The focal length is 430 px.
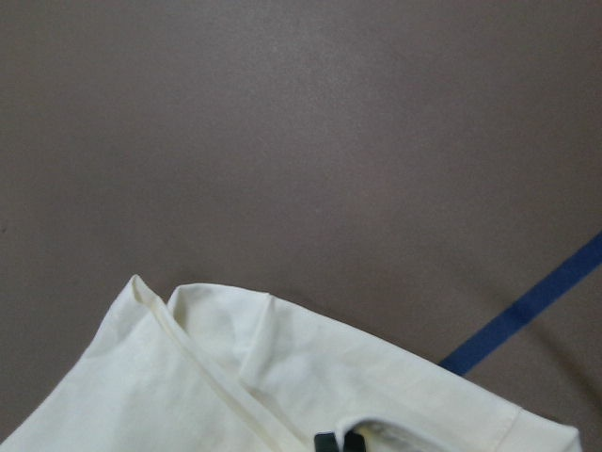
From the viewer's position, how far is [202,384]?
7.66 inches

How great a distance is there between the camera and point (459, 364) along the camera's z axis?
18.5 centimetres

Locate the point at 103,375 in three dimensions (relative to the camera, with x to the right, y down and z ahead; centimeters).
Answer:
(-9.3, 7.0, 20.3)

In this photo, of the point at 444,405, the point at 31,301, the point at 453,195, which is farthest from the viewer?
the point at 31,301

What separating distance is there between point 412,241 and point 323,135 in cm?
6.6

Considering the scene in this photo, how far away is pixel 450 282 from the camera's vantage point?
0.625 feet

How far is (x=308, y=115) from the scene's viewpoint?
0.213 m

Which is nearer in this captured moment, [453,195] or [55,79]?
[453,195]

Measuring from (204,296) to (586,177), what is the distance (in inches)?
7.00

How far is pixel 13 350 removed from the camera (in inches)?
8.48

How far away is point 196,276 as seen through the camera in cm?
20.8

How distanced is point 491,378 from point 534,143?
0.104 meters

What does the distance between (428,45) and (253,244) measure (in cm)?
12.7

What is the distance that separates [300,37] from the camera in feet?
0.722

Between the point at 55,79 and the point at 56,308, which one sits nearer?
the point at 56,308

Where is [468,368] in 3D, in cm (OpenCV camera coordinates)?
(7.0, 6.1, 18.4)

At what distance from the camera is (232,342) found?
19.6 centimetres

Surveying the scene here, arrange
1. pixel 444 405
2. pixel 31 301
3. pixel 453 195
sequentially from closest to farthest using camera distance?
pixel 444 405, pixel 453 195, pixel 31 301

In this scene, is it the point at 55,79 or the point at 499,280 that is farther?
the point at 55,79

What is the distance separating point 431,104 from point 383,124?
2.4 centimetres

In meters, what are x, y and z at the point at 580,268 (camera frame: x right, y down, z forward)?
(0.118, 0.019, 0.184)

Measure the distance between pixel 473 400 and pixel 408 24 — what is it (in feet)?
0.569

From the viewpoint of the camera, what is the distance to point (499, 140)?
197mm
